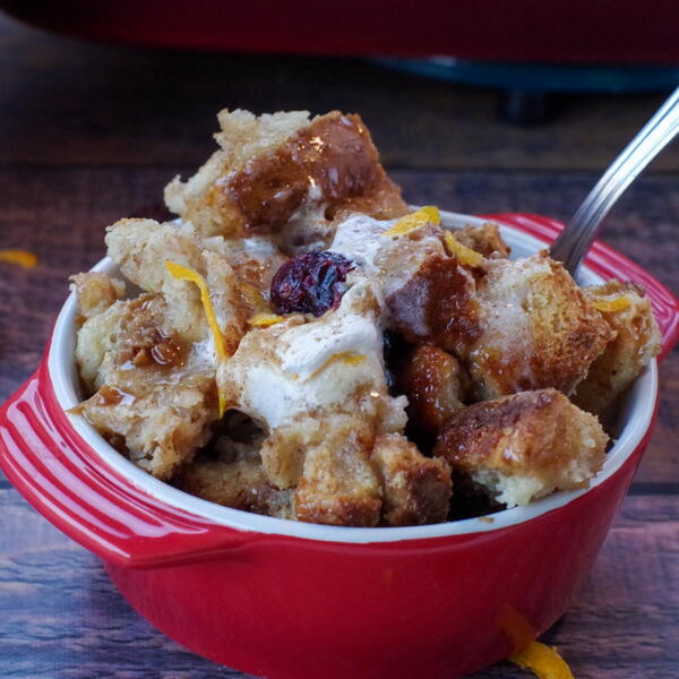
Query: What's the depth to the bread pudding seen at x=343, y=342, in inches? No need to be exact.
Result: The bread pudding seen at x=343, y=342 sits about 10 inches away.
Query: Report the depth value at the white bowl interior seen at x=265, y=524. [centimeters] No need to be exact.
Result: 24 centimeters, roughly.
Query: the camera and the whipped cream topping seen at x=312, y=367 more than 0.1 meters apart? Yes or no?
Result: Yes
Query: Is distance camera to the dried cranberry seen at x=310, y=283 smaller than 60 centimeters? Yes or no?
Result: Yes
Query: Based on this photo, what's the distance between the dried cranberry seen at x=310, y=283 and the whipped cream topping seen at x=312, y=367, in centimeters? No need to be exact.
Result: Around 2 centimeters, point to point.
